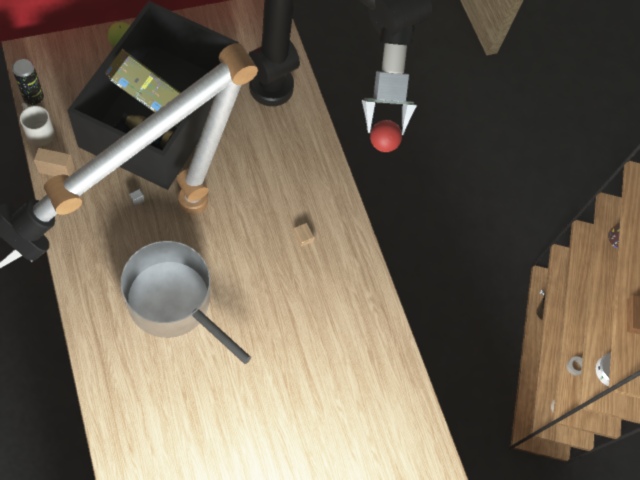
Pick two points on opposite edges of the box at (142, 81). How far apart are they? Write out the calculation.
Physical span ≈ 7.0 cm
Edge pixels: (133, 95), (150, 71)
Apparent span = √((150 - 133)² + (95 - 71)²) = 29 px
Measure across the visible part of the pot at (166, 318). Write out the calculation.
Physical span ≈ 17.7 cm
Edge pixels: (143, 330), (208, 298)
Apparent span = √((208 - 143)² + (330 - 298)²) = 72 px
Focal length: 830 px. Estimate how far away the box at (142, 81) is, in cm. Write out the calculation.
Depth = focal length × physical span / apparent span = 830 × 7.0 / 29 = 200.3 cm
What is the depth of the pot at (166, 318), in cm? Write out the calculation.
Depth = focal length × physical span / apparent span = 830 × 17.7 / 72 = 204.0 cm
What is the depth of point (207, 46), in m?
2.17
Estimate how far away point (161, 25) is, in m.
2.18
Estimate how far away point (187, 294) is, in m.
1.99
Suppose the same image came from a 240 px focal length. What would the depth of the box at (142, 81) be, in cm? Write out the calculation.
Depth = focal length × physical span / apparent span = 240 × 7.0 / 29 = 57.9 cm
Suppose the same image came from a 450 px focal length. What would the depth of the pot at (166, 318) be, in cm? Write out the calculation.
Depth = focal length × physical span / apparent span = 450 × 17.7 / 72 = 110.6 cm
